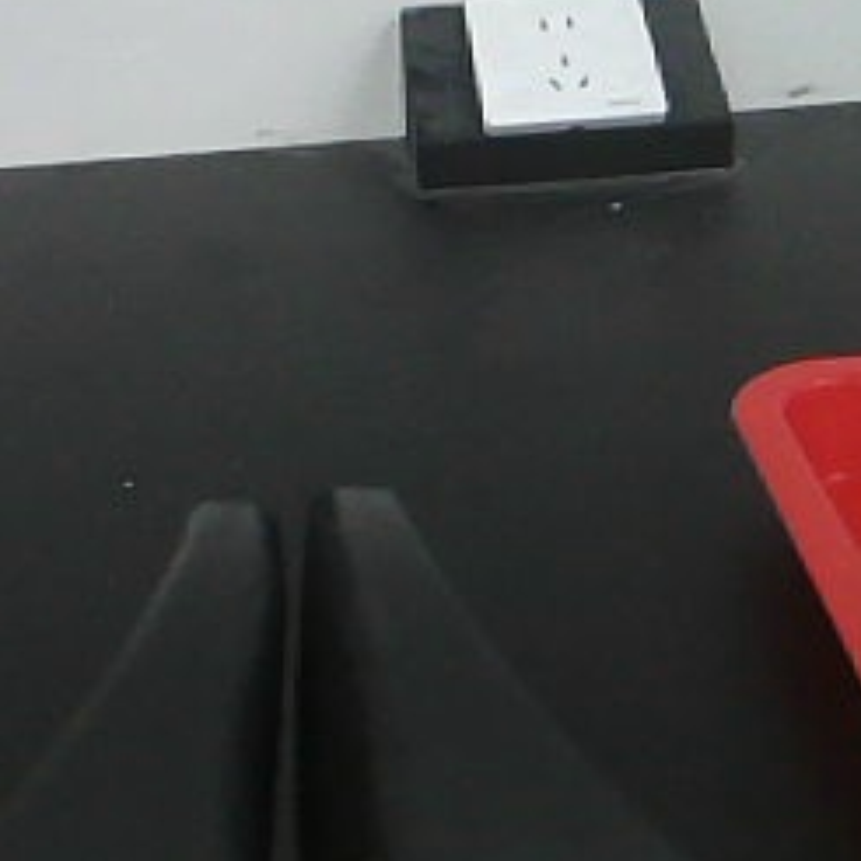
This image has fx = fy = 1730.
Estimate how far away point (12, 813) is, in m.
0.080
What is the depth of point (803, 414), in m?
0.515
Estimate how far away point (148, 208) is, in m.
0.824
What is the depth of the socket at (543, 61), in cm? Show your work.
True span ≈ 8.7 cm
Edge pixels: (475, 67), (657, 52)
Span in the image = √((657 - 475)² + (67 - 52)²) = 183 px
Depth = focal length × true span / span in the image = 1730 × 8.7 / 183 = 82.2 cm
